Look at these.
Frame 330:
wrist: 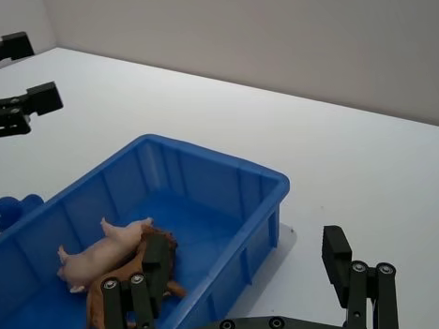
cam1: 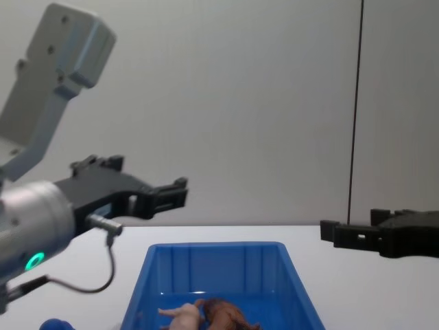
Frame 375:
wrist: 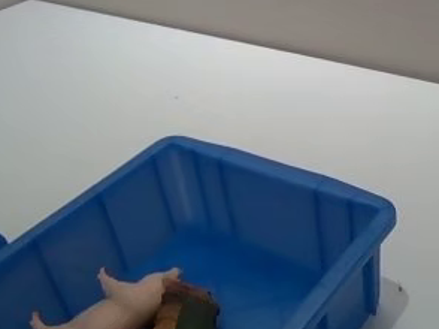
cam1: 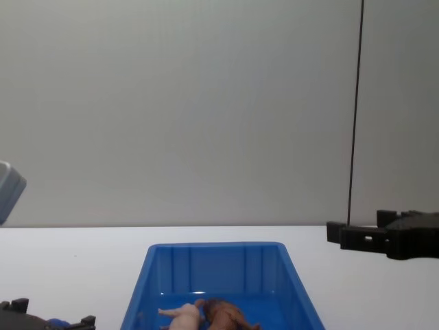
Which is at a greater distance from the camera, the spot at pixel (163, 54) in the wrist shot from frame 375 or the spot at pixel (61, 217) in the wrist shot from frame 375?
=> the spot at pixel (163, 54) in the wrist shot from frame 375
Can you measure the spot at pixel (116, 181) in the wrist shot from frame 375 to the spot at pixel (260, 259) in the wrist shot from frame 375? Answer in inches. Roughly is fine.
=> 4 inches
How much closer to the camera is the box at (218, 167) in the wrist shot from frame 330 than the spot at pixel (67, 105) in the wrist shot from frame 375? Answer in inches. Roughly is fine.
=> 11 inches
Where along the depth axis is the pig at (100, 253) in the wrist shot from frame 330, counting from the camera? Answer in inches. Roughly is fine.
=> 13 inches
